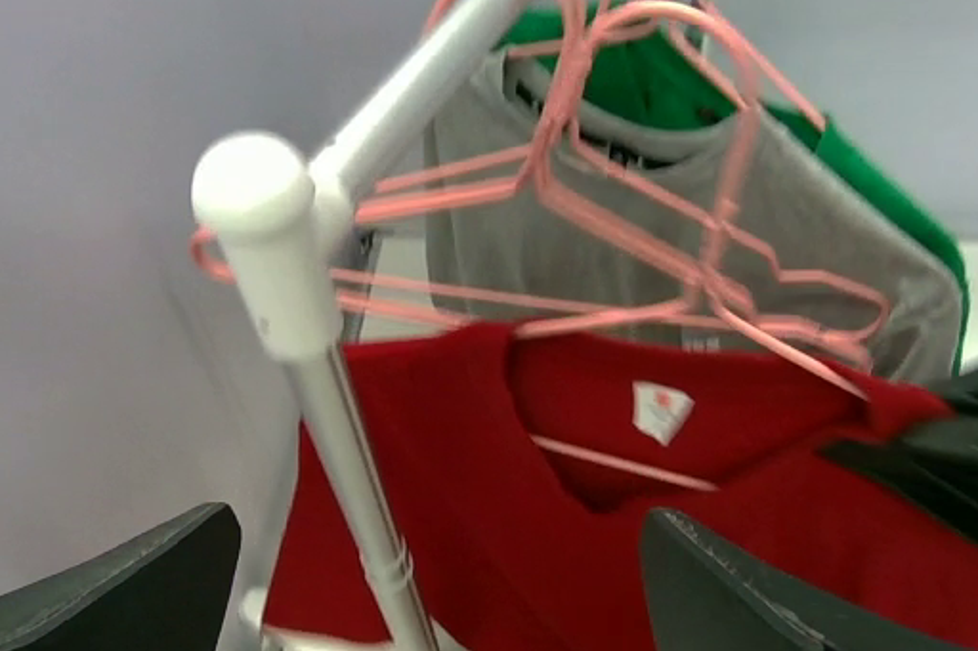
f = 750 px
Relative to the end effector, the green garment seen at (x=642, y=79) falls on the right.
Along the tool axis, the green garment sits beyond the tool tip by 0.419 m.
